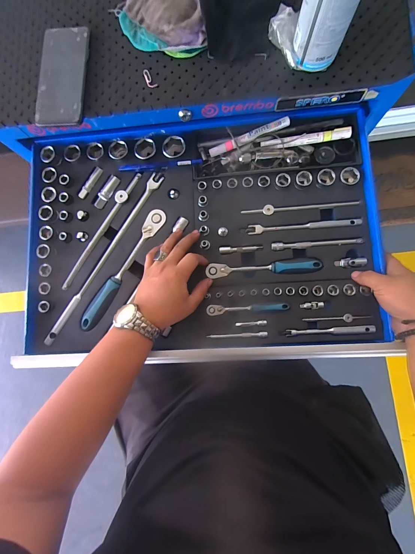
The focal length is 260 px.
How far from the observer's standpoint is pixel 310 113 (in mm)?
430

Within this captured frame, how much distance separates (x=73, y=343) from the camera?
44.3cm

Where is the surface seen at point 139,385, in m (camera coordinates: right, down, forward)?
(-0.123, 0.196, 0.459)

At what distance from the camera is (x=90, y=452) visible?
0.327 m

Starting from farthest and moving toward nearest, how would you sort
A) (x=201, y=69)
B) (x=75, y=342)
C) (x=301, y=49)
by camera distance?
1. (x=75, y=342)
2. (x=201, y=69)
3. (x=301, y=49)

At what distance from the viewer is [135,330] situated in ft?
1.162

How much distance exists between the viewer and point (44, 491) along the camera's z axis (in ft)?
0.915

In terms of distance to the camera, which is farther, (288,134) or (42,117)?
(288,134)

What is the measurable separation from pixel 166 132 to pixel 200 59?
0.117 metres

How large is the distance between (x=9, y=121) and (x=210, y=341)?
482mm

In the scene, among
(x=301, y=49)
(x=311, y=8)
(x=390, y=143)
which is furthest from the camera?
(x=390, y=143)

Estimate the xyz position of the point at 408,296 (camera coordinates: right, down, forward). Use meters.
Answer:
(0.259, 0.025, 0.329)

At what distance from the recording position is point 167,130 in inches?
17.87

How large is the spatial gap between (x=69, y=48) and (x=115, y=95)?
0.352 ft

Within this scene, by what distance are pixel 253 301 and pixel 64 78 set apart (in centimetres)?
45.6

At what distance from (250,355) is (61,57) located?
0.552 metres

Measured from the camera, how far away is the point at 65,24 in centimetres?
41.6

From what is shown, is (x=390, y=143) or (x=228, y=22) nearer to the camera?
(x=228, y=22)

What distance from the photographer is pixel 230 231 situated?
0.440m

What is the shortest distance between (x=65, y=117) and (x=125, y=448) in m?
0.554

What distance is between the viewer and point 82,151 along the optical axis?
46.7 cm

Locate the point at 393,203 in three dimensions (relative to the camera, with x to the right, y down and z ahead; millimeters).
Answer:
(978, -386, 1344)

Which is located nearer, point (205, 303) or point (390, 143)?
point (205, 303)
